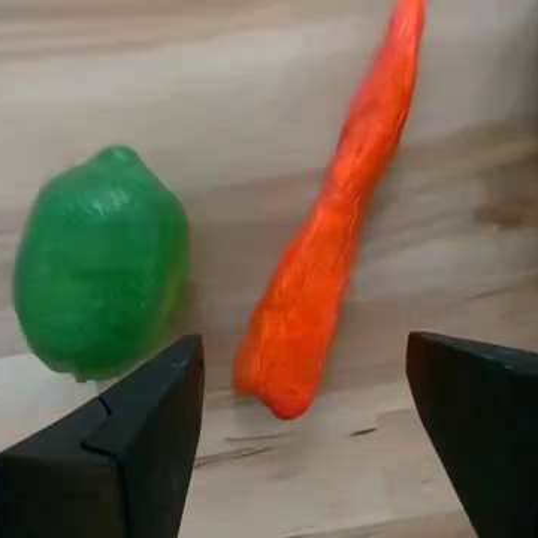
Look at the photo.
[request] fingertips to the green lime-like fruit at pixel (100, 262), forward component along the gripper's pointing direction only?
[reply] Something like 0.027 m.
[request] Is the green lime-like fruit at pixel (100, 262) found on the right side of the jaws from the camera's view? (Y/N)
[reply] N.
